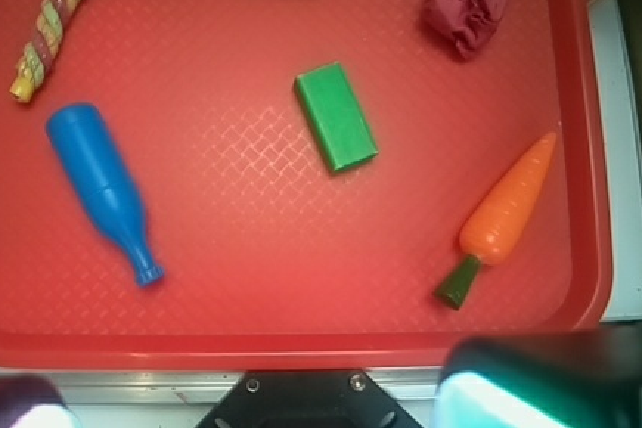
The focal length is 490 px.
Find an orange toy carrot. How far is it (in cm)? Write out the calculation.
Pixel: (501, 214)
Endpoints: (479, 204), (521, 233)
Apparent span = sqrt((521 - 479)**2 + (233 - 204)**2) = 51 px
Real span ~ 3.0 cm
Depth = focal length * real span / apparent span = 490 * 3.0 / 51 = 28.8 cm
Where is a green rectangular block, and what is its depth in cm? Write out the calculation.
Pixel: (334, 118)
Endpoints: (314, 70), (357, 166)
Apparent span = sqrt((357 - 314)**2 + (166 - 70)**2) = 105 px
Real span ~ 6.2 cm
Depth = focal length * real span / apparent span = 490 * 6.2 / 105 = 28.9 cm
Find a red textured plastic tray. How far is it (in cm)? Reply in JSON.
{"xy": [260, 335], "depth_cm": 29.0}
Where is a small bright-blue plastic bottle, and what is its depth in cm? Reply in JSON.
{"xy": [105, 186], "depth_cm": 26.5}
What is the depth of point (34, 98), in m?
0.299
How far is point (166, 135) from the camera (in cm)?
29.9
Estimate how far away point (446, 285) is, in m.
0.281
